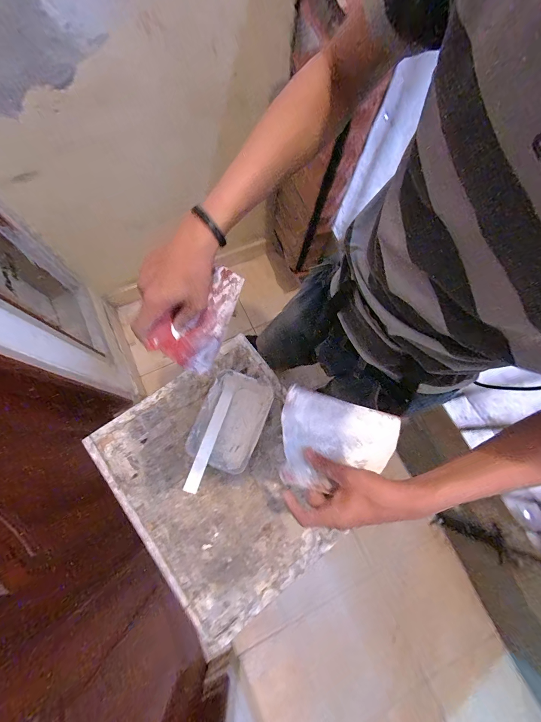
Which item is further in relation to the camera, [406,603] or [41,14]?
[406,603]

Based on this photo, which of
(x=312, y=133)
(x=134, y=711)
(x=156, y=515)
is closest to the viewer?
(x=312, y=133)

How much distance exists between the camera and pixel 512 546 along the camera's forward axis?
96.0 centimetres

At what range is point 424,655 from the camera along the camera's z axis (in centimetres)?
126.2

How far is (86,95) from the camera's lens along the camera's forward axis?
2.569 feet

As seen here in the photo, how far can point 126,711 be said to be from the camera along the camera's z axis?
0.909m

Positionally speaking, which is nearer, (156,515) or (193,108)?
(156,515)

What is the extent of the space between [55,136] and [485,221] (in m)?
1.092

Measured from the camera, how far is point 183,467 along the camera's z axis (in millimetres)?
592

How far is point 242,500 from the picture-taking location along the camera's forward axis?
1.921ft

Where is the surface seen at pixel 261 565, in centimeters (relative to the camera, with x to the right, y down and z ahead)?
(-1.6, 36.9, 55.3)

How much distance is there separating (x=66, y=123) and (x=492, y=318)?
43.62 inches

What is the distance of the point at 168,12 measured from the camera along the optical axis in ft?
2.336

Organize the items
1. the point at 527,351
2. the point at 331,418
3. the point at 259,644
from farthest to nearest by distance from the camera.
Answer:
the point at 259,644
the point at 331,418
the point at 527,351

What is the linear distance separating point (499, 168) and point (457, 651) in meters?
1.787

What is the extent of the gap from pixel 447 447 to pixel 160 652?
1.215 meters

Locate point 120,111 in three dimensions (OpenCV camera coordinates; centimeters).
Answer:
(-43.0, -71.5, 87.8)

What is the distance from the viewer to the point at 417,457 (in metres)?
1.070

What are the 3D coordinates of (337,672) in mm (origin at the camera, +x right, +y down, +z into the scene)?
(274, 1271, 1248)

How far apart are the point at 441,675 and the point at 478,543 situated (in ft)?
2.241

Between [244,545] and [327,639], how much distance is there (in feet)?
3.743

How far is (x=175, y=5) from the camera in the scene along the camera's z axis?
0.707 meters

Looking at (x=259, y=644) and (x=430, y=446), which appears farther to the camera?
(x=259, y=644)
